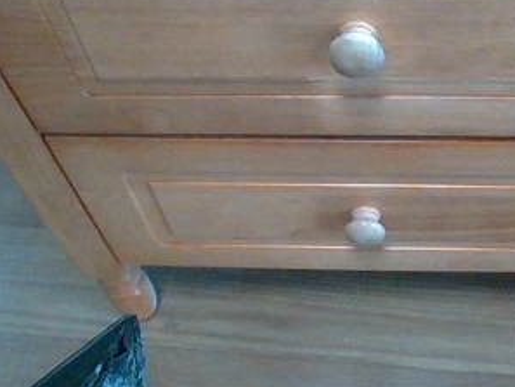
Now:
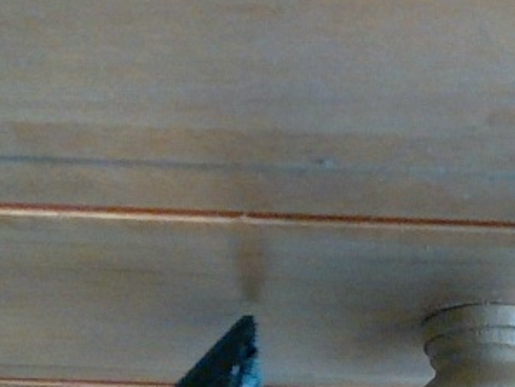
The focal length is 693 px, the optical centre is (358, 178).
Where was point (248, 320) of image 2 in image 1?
on the gripper
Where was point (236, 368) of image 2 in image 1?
on the gripper
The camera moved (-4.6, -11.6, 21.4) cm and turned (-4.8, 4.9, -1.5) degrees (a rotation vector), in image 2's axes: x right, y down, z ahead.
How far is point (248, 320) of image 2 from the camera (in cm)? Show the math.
Same point in image 1: it moves with the camera, so can't triangulate
Estimated depth: about 9.0 cm
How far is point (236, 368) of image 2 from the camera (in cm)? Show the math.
Same point in image 1: it moves with the camera, so can't triangulate
Estimated depth: about 8.1 cm
